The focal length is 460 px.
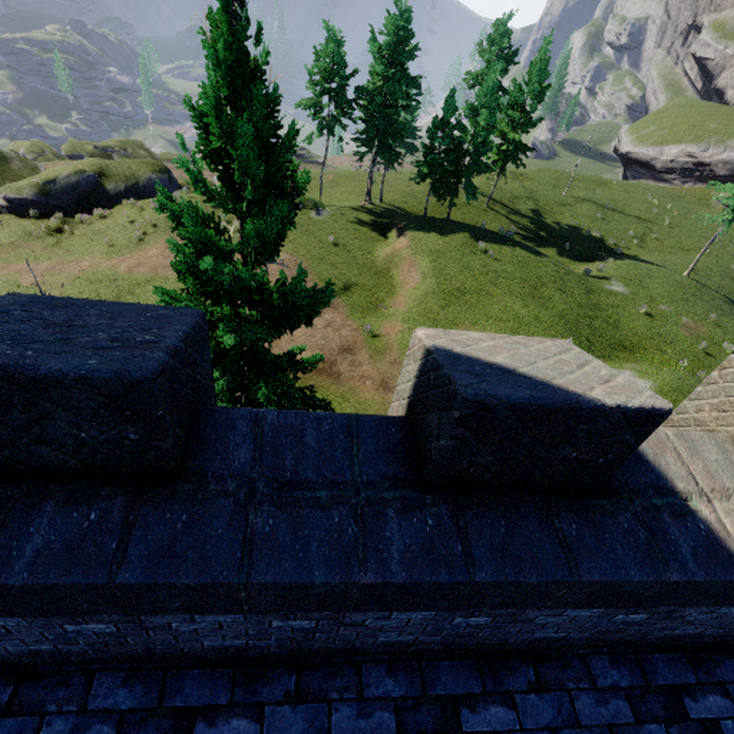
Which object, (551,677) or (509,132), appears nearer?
(551,677)

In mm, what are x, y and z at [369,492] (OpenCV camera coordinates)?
(16, 868, 3138)

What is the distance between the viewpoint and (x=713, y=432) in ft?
14.2

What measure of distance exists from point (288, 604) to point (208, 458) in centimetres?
109

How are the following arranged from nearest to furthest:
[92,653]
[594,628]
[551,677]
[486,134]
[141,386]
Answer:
[141,386] → [92,653] → [594,628] → [551,677] → [486,134]

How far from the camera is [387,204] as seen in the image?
39923 millimetres

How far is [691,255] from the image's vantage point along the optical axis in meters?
42.9

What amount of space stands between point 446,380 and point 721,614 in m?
3.18

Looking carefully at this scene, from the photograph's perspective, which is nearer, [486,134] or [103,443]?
[103,443]

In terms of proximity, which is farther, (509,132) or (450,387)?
(509,132)

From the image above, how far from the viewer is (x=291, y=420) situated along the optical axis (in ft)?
11.4

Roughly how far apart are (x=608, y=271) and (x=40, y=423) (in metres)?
38.6

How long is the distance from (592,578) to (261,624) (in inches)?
88.4

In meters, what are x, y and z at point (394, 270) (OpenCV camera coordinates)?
(1.92, -6.55, 31.42)

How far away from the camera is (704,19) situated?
7315 cm

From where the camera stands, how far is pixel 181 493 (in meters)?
2.91

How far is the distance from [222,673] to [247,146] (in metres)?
6.94

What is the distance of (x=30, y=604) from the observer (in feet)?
8.60

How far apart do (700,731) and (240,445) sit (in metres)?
4.66

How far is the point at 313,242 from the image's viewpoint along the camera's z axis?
1291 inches

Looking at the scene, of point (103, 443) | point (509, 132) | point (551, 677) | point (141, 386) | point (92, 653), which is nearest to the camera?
point (141, 386)

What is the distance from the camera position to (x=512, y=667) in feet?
13.2

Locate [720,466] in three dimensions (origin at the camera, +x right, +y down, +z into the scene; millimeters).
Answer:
(2976, 842, 3837)
